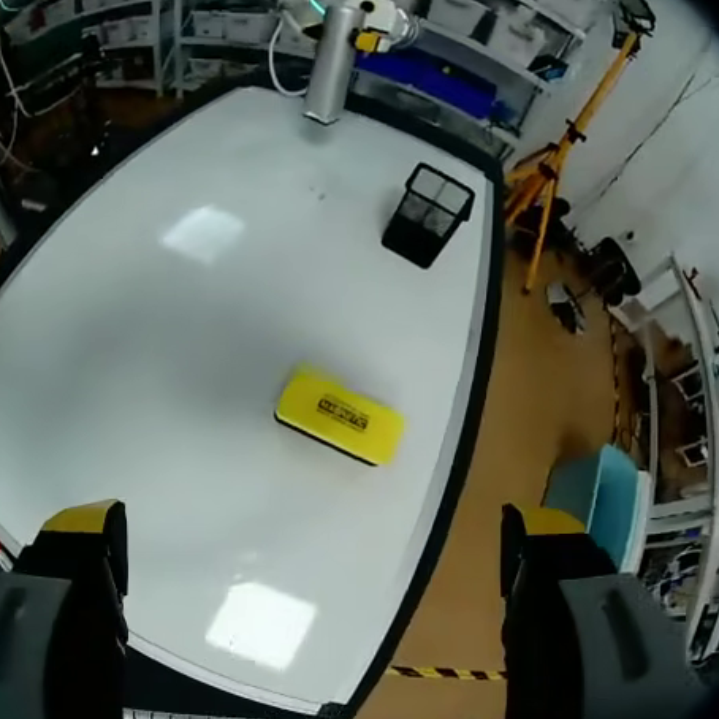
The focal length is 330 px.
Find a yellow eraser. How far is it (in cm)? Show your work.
Pixel: (317, 407)
Edges: (284, 389), (398, 444)
Span in the image = √((398 - 284)² + (444 - 389)²) = 127 px
Physical span ≈ 11.1 cm
Distance from the camera = focal length · physical span / span in the image = 330 · 11.1 / 127 = 28.8 cm
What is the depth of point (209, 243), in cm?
36.1
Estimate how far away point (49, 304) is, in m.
0.299
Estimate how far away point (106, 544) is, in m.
0.063
